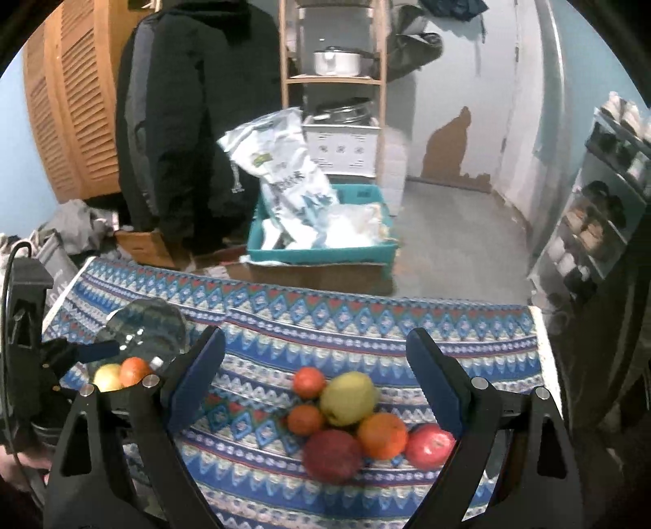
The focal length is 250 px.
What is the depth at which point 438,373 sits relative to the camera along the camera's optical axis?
0.250ft

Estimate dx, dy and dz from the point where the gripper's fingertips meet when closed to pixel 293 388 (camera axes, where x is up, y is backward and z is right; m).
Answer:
(-0.130, -0.174, -0.029)

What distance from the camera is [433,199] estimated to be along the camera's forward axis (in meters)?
1.370

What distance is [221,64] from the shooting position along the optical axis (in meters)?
0.457

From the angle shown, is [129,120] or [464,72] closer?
[129,120]

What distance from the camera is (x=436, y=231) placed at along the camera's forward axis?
114.9 cm

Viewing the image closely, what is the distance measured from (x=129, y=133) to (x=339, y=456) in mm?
820

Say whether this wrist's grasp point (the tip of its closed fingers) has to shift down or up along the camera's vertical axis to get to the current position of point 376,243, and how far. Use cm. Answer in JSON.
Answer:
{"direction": "up", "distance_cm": 8.1}

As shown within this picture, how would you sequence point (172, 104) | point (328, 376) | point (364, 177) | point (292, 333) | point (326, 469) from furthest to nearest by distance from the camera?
point (364, 177) > point (172, 104) > point (292, 333) > point (328, 376) > point (326, 469)

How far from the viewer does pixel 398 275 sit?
95.5cm

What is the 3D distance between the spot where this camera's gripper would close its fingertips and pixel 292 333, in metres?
0.273

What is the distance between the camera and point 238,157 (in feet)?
1.665

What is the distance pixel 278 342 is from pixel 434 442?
271 mm

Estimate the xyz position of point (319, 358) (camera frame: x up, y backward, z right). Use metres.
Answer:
(-0.145, -0.365, 0.007)

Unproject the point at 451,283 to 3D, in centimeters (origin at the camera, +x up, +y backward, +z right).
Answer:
(-8.4, -91.2, 55.3)

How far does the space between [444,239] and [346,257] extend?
78.2 cm

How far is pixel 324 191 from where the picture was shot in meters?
0.673

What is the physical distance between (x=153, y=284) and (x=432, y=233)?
116.8 centimetres

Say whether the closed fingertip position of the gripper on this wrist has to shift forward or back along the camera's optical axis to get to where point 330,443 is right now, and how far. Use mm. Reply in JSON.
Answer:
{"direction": "forward", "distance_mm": 97}

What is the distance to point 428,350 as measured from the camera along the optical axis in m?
0.087

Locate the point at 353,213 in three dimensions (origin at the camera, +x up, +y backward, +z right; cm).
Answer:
(11.7, -57.7, 9.1)

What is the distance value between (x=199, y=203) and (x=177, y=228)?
10.1cm

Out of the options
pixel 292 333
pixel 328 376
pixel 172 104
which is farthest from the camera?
pixel 172 104

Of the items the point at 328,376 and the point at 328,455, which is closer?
the point at 328,455

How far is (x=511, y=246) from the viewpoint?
1056mm

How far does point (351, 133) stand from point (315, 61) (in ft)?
0.918
